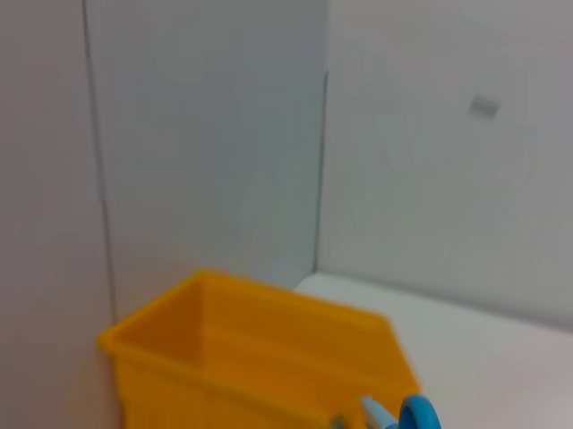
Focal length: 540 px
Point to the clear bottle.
I can't find the clear bottle in this picture.

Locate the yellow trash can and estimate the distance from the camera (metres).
(x=251, y=358), 0.513 meters

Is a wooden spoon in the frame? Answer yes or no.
No.

